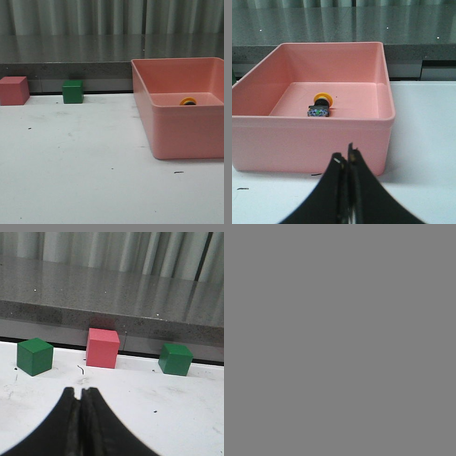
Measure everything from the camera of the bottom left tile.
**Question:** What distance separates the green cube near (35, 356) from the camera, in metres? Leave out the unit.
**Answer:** 0.452

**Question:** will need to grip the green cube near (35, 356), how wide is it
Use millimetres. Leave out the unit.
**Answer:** 65

